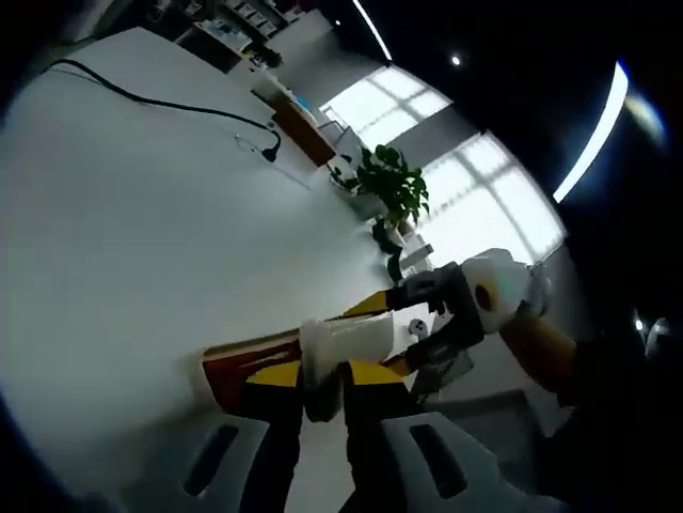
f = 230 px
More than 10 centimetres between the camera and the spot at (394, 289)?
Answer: yes
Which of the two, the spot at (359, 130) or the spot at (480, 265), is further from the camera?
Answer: spot at (359, 130)
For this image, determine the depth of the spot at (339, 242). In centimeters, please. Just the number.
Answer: 56.7
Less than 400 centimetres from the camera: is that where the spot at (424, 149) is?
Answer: yes
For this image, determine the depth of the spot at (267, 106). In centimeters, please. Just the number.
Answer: 82.0
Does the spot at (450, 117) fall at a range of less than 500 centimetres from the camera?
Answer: yes
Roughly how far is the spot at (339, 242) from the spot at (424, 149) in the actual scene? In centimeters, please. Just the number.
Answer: 277.5
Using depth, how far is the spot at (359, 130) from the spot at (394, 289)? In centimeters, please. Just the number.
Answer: 372.6
